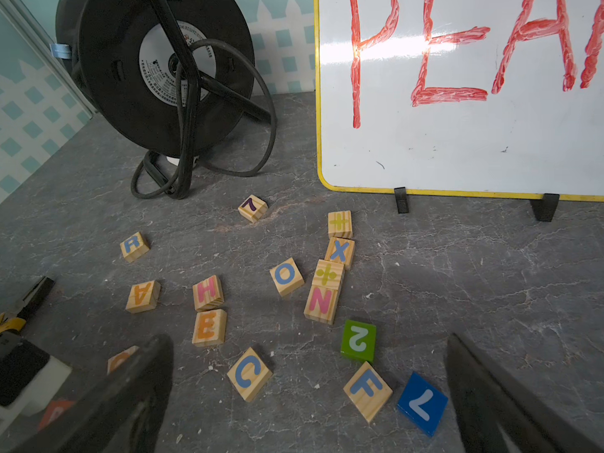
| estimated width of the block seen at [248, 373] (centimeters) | 3.3 |
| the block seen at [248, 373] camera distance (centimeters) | 26.2 |
